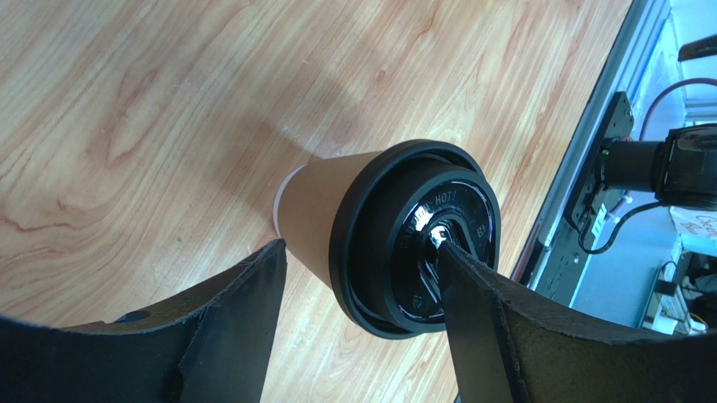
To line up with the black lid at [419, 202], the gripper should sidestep right.
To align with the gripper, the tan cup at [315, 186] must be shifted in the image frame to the right.
